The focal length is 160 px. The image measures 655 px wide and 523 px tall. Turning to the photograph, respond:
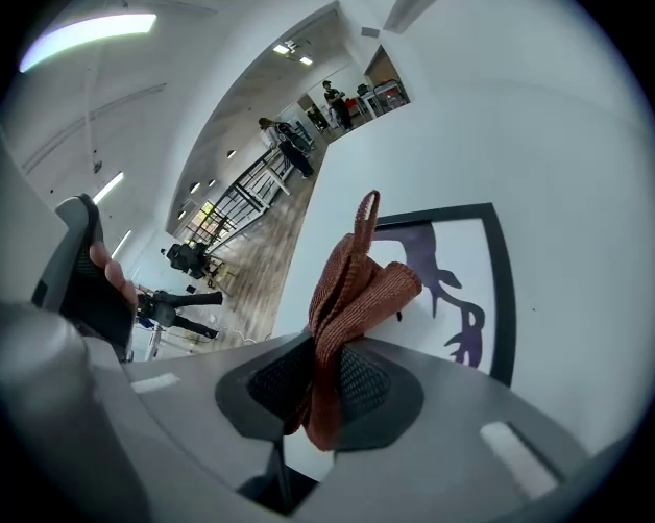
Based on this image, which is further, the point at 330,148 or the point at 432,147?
the point at 330,148

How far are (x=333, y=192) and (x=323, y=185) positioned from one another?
7.0 centimetres

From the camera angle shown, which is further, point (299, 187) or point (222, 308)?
point (299, 187)

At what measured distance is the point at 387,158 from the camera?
12.90 inches

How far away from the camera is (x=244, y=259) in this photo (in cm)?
252.5

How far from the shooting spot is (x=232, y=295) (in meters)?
2.154

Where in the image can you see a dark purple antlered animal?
(470, 345)

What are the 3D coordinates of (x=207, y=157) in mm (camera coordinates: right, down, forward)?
(-4127, -3521, 4017)

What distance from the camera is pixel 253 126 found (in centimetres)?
420.4

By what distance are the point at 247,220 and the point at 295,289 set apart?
3.895 m

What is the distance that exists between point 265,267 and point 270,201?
2.143 meters

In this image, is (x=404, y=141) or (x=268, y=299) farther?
(x=268, y=299)

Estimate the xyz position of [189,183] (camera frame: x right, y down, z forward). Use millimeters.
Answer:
(-4804, -2668, 4100)

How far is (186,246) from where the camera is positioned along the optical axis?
2356 millimetres

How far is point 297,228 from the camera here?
6.581 feet

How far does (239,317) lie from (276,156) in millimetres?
2927

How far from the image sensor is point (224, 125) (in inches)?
144.69

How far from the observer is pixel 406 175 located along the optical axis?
0.261 meters
